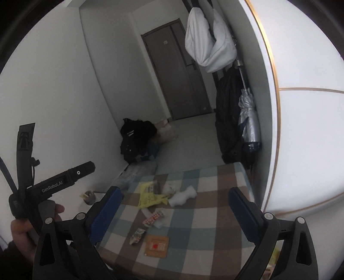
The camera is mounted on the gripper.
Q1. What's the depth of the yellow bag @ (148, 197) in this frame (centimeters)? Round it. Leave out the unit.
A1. 43

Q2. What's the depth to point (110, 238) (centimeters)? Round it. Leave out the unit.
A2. 32

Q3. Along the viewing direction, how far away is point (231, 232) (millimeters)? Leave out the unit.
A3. 246

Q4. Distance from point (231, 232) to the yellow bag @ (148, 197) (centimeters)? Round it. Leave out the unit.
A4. 29

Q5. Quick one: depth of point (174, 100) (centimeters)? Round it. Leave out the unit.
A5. 254

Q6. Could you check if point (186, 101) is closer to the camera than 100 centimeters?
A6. No.

